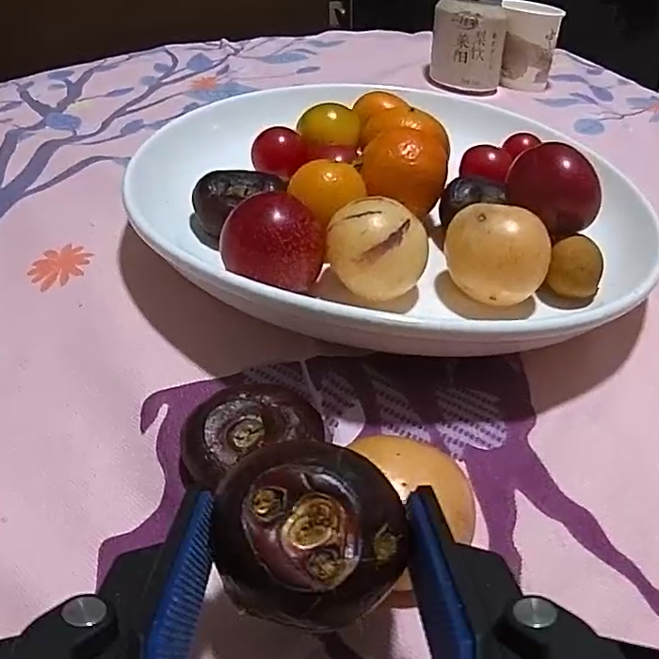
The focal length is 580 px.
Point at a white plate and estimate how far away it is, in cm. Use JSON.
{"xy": [506, 329], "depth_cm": 16.6}
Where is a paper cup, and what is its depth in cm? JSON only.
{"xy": [532, 35], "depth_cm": 44.1}
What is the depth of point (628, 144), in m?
0.39
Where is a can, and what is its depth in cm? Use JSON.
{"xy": [469, 18], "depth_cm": 41.5}
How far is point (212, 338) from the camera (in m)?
0.22
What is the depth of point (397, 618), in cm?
14.0
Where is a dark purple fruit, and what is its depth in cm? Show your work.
Position in the image: (307, 528)
Endpoints: (214, 535), (407, 535)
Size in pixels = 407 − 214 = 193 px
Physical size ≈ 3.8 cm
Distance = focal length × physical size / size in pixels = 580 × 3.8 / 193 = 11.4 cm
